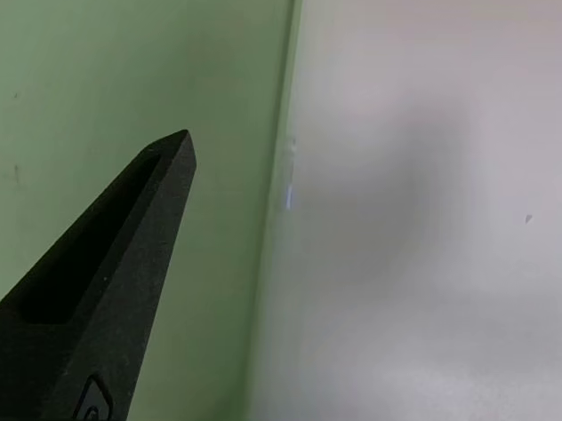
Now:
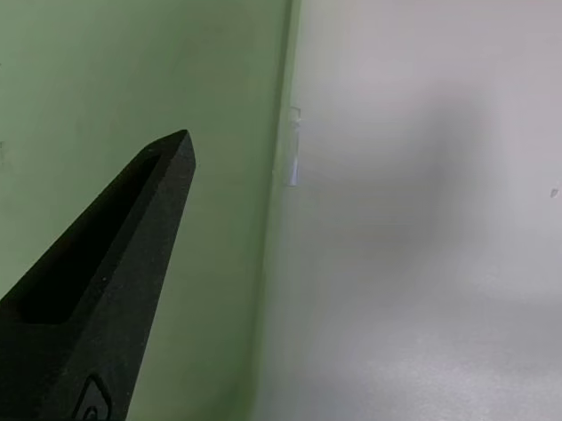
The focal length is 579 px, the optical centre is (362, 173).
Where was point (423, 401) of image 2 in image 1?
[407, 409]
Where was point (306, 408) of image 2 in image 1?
[297, 415]
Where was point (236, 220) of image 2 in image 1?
[234, 239]
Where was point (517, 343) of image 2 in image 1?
[496, 354]
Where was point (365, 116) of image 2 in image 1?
[354, 143]
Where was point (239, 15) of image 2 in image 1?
[240, 51]
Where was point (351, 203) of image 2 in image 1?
[341, 223]
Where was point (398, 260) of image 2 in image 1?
[385, 276]
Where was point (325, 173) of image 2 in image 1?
[317, 196]
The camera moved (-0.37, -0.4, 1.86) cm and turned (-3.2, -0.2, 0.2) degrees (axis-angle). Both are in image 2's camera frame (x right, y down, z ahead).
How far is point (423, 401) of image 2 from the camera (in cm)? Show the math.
In image 1: (407, 409)
Lens distortion: small
With the camera's turn undone = (407, 409) rotated by (3.2, 0.2, -0.2) degrees = (409, 372)
Disparity in y = 372 - 401 = -29 px
Pixels from centre = 372 - 173 = 199 px
Depth = (focal length * move down - pixels from centre * move ahead) / disparity = (579 * (-0.4) - 199 * 1.86) / (-29) = (-231.6 - 370.14) / (-29) = -601.74 / (-29) = 20.7 cm
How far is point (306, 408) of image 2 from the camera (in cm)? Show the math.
In image 1: (297, 415)
Lens distortion: small
With the camera's turn undone = (297, 415) rotated by (3.2, 0.2, -0.2) degrees = (301, 378)
Disparity in y = 378 - 408 = -30 px
Pixels from centre = 378 - 173 = 205 px
Depth = (focal length * move down - pixels from centre * move ahead) / disparity = (579 * (-0.4) - 205 * 1.86) / (-30) = (-231.6 - 381.3) / (-30) = -612.9 / (-30) = 20.4 cm
